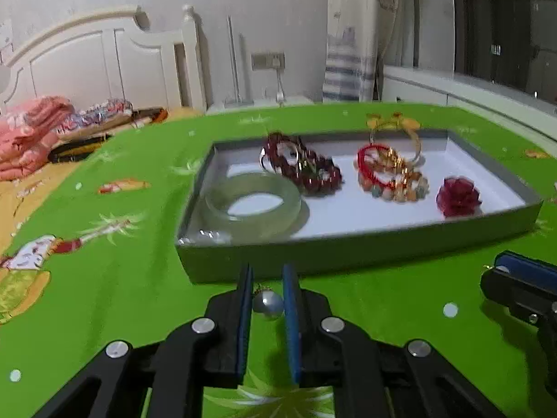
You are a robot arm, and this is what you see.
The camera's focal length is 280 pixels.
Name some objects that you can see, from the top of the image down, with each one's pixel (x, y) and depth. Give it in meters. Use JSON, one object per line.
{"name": "gold bangle", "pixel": [376, 121], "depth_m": 0.434}
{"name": "dark red bead bracelet", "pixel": [314, 173], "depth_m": 0.244}
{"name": "dark red flower ornament", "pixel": [457, 196], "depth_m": 0.193}
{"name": "pale green jade bangle", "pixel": [215, 204], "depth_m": 0.224}
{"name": "gray shallow box", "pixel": [349, 228], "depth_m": 0.203}

